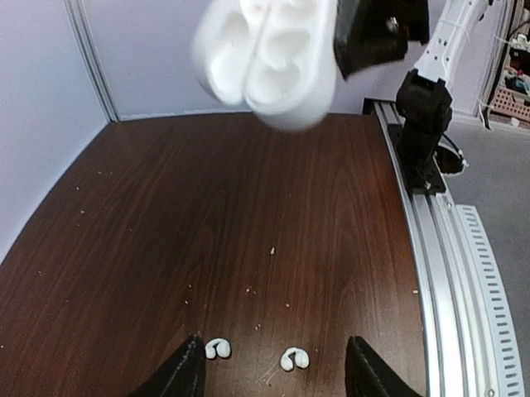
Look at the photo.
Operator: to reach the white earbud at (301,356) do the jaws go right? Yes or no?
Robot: Yes
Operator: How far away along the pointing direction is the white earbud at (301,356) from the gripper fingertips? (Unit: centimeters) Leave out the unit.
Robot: 10.7
